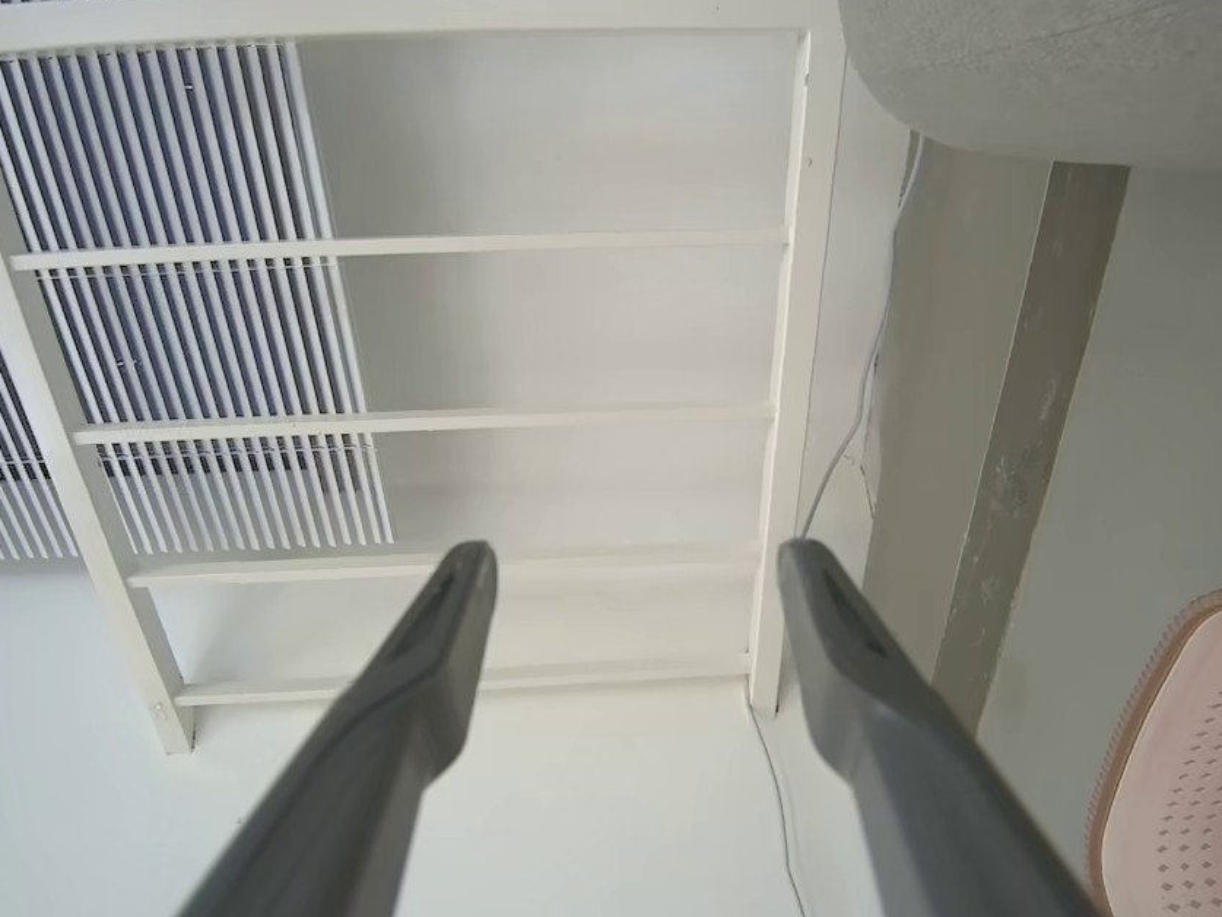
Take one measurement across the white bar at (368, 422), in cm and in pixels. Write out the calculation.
Physical size ~ 79.7 cm
Endpoints: (72, 434), (769, 408)
Size in pixels = sqrt((769 - 72)**2 + (434 - 408)**2) = 697 px
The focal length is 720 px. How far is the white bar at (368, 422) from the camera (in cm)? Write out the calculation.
Depth = focal length * physical size / size in pixels = 720 * 79.7 / 697 = 82.3 cm
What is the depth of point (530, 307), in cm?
100.3
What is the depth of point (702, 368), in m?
1.054
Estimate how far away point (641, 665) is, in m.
0.998
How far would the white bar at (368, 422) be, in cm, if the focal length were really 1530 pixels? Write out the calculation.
Depth = focal length * physical size / size in pixels = 1530 * 79.7 / 697 = 175.0 cm
